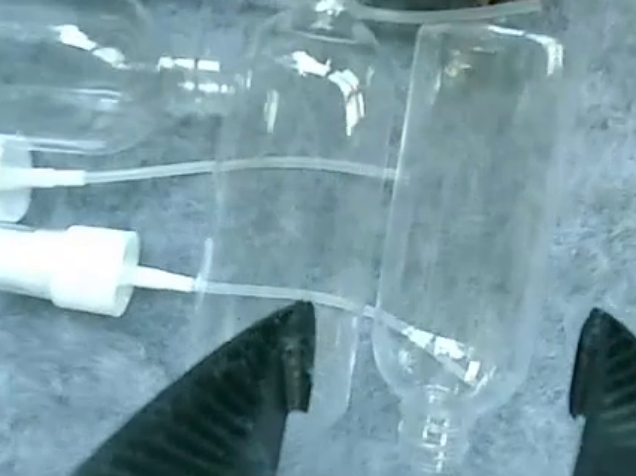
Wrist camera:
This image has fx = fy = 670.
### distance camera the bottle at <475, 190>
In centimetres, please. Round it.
19 cm

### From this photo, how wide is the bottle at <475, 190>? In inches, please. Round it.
2 in

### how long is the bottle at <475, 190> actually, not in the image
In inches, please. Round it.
5 in

